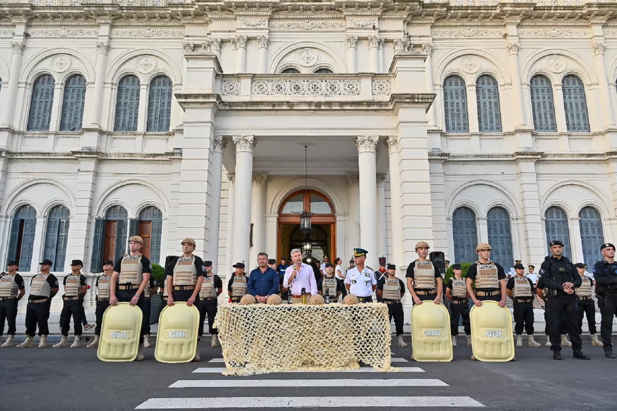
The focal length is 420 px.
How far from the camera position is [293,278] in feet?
26.4

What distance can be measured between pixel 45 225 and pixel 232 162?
9914mm

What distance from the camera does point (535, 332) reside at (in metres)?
11.6

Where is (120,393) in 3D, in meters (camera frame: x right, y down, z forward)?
(-2.20, 2.20, 4.96)

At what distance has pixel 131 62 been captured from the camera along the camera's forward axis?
2064cm

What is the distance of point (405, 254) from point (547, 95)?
1325 cm

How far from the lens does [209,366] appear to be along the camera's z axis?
686 centimetres

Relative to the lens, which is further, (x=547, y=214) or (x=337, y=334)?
(x=547, y=214)

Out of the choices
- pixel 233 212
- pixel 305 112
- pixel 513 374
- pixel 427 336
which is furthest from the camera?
pixel 233 212

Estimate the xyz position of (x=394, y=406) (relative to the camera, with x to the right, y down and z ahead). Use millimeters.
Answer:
(896, 2088, 4398)

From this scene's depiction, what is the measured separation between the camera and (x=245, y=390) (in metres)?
5.14

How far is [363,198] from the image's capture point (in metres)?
13.1

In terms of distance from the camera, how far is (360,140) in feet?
44.1

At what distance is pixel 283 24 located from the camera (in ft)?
65.2

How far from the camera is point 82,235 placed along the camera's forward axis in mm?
18719

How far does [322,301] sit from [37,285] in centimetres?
701

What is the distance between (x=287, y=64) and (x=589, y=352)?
52.9 ft

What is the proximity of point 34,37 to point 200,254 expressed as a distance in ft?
54.5

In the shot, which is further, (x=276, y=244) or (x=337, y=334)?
(x=276, y=244)

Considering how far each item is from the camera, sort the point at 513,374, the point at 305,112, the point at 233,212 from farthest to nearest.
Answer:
the point at 233,212 > the point at 305,112 > the point at 513,374

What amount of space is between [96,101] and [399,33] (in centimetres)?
1451

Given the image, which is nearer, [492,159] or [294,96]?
[294,96]

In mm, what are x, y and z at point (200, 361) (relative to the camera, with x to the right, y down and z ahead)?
(-1863, 2695, 7281)
